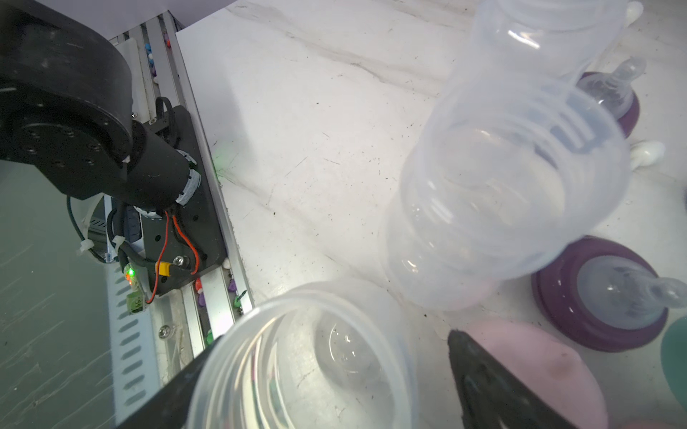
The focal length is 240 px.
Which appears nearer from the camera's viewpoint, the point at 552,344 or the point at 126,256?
the point at 552,344

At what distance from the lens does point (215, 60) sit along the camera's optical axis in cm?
32.4

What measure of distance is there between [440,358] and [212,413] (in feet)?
0.484

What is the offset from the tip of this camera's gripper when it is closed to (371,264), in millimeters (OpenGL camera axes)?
(26, 9, -104)

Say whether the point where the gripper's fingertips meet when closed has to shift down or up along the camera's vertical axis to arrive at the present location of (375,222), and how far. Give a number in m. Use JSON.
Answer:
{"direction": "up", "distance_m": 0.040}

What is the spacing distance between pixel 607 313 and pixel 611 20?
0.280 m

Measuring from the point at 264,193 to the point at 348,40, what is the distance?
20.6 cm

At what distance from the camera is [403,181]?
0.720ft

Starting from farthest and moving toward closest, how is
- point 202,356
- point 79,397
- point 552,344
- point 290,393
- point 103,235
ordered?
1. point 103,235
2. point 79,397
3. point 290,393
4. point 552,344
5. point 202,356

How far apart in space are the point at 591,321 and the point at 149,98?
485mm

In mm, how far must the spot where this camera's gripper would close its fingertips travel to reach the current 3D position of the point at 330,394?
105

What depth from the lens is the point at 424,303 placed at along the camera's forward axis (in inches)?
7.19

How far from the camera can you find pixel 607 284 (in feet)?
0.474

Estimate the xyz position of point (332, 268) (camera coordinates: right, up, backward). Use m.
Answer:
(-0.005, -0.046, -0.203)

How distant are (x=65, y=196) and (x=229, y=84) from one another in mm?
225

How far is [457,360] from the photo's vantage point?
90 millimetres

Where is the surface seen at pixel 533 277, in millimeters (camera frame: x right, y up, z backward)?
(137, -45, -170)

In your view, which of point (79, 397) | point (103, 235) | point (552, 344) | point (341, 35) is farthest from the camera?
point (341, 35)

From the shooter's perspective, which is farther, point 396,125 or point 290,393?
point 396,125

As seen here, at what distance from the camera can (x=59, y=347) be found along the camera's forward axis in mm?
217

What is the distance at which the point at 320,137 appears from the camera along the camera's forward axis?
0.252m

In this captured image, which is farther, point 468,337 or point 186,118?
point 186,118

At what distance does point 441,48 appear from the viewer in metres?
0.267

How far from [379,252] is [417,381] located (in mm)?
87

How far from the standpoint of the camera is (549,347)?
128 mm

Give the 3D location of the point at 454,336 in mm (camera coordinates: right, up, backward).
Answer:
(44, -45, -93)

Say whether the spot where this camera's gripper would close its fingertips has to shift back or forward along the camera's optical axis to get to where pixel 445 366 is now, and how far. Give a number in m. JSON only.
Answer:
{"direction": "forward", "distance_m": 0.072}
